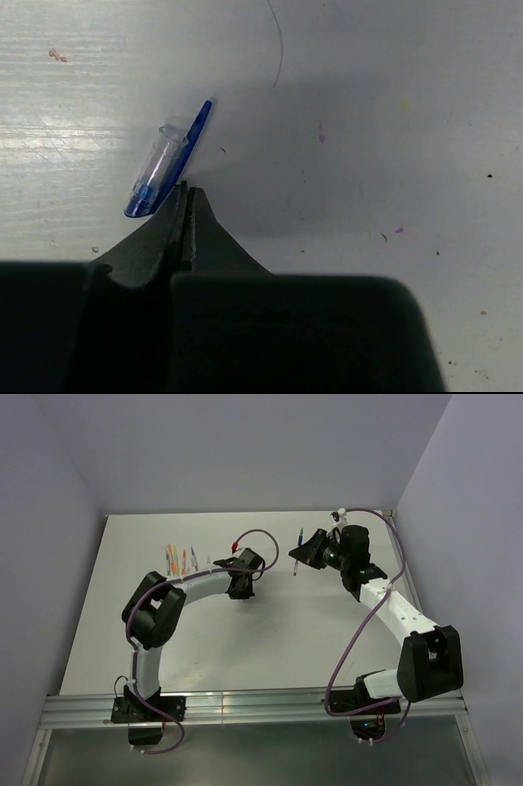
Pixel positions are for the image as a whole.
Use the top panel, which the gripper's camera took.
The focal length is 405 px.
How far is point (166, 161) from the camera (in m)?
0.147
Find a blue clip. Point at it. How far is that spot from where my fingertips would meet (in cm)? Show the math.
Where the fingertips would meet: pixel (189, 194), depth ≈ 14.9 cm
Blue clip: pixel (158, 167), depth ≈ 14.8 cm
Ahead = object depth - fingertip depth = 14.8 - 14.9 = -0.1 cm
Right of the fingertips ≈ -1.1 cm
Down from the fingertips ≈ -1.0 cm
Total distance = √(ahead² + right² + down²) = √((-0.1)² + (-1.1)² + (-1.0)²) = 1.5 cm
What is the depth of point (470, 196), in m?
0.161
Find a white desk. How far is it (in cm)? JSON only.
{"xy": [393, 51], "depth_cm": 13.8}
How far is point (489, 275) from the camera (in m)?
0.176
